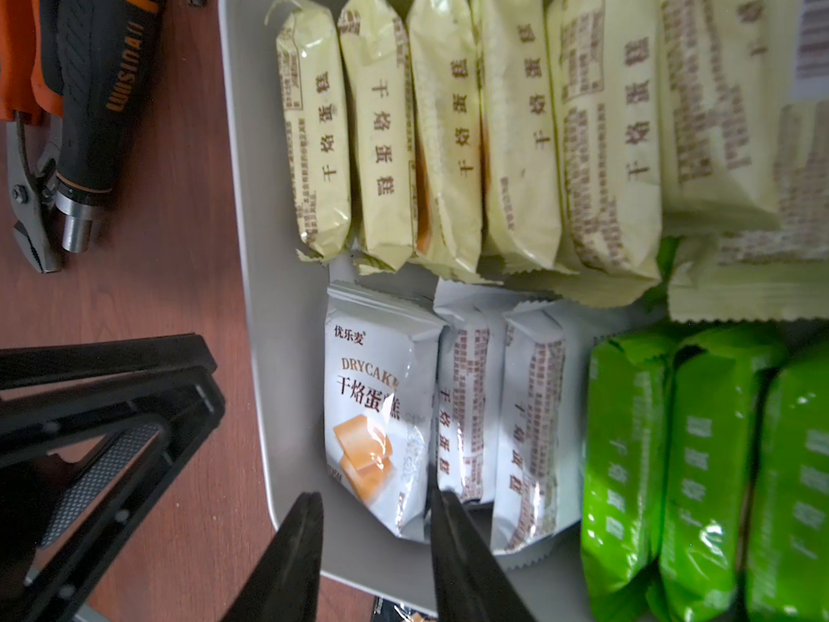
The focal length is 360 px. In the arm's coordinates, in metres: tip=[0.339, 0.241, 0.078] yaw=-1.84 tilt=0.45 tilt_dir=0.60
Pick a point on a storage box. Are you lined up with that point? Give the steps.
Storage box: pixel (267, 352)
Going straight down, the gripper lands at: (412, 462)
Offset right in the picture ~ -0.050 m
Offset up in the picture ~ 0.033 m
Picture right, in the arm's axes = (cos(yaw), sin(yaw)) = (cos(-1.84), sin(-1.84)) = (-0.266, -0.964)
Picture up, in the arm's axes = (-sin(yaw), cos(yaw)) = (0.964, -0.266)
Move = offset right * picture right + offset up * picture up = -0.050 * (-0.266, -0.964) + 0.033 * (0.964, -0.266) = (0.045, 0.039) m
New position = tip + move = (0.339, 0.241) + (0.045, 0.039) = (0.384, 0.280) m
Distance to move = sqrt(0.045**2 + 0.039**2) = 0.060 m
Lined up (within 0.02 m)? 0.060 >= 0.02, so no
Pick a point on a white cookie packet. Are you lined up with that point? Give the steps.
White cookie packet: pixel (379, 410)
Going straight down, the gripper lands at: (412, 462)
Offset right in the picture ~ -0.012 m
Offset up in the picture ~ 0.015 m
Picture right, in the arm's axes = (cos(yaw), sin(yaw)) = (cos(-1.84), sin(-1.84)) = (-0.266, -0.964)
Picture up, in the arm's axes = (-sin(yaw), cos(yaw)) = (0.964, -0.266)
Move = offset right * picture right + offset up * picture up = -0.012 * (-0.266, -0.964) + 0.015 * (0.964, -0.266) = (0.018, 0.008) m
New position = tip + move = (0.339, 0.241) + (0.018, 0.008) = (0.357, 0.249) m
Distance to move = sqrt(0.018**2 + 0.008**2) = 0.01970 m
Lined up (within 0.02 m)? 0.01970 < 0.02, so yes
